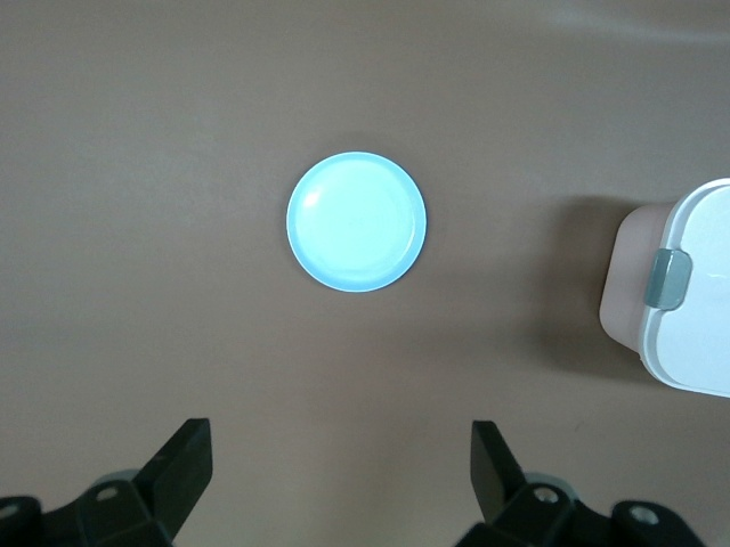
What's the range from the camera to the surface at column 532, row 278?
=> 62.9 centimetres.
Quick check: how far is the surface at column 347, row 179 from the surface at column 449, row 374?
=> 31.3 centimetres.
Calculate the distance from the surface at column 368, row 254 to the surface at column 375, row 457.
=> 30.2 centimetres.
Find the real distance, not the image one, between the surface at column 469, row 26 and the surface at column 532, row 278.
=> 35.2 centimetres.
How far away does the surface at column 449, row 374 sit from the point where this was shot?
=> 64.2 centimetres.
